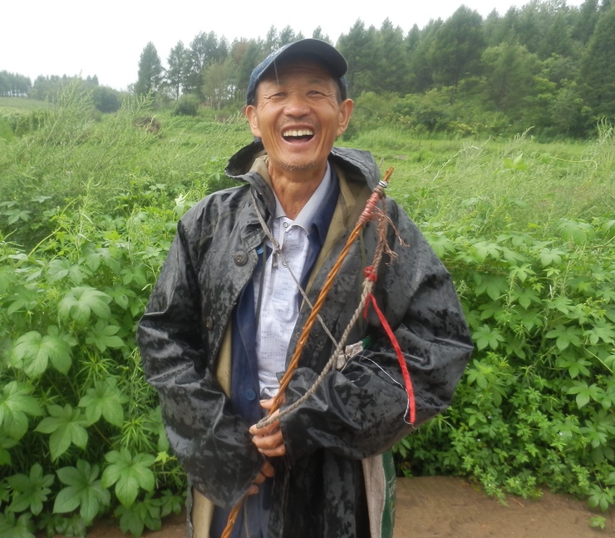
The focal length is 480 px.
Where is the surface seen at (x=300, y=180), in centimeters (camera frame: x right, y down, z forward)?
(-2, -26, 140)

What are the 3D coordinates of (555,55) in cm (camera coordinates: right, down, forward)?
(1681, -1447, 3231)

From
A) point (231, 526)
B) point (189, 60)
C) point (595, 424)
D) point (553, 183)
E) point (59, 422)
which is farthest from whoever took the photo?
point (189, 60)

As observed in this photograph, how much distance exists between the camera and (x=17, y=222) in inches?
149

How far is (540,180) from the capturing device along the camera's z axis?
15.0 ft

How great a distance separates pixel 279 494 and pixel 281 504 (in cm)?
3

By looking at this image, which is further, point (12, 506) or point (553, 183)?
point (553, 183)

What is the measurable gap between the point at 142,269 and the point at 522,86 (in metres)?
34.5

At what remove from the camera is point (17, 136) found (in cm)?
550

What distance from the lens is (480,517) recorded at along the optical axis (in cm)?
266

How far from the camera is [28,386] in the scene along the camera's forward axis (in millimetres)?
2086

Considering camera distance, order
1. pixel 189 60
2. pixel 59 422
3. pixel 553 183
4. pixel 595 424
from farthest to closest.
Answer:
pixel 189 60 > pixel 553 183 > pixel 595 424 > pixel 59 422

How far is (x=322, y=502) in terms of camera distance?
133 cm

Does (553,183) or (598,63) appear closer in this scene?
(553,183)

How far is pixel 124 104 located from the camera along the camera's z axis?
505 cm

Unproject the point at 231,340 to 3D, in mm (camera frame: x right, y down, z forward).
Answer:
(-217, 204, 1363)

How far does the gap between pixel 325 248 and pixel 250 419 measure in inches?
20.9

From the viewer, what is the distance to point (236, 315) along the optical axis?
53.3 inches

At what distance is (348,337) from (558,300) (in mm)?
2183

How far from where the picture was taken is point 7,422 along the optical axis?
6.44 feet

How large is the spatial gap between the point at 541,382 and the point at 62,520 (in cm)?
277

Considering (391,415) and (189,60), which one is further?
(189,60)

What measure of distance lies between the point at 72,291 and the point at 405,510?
210 centimetres
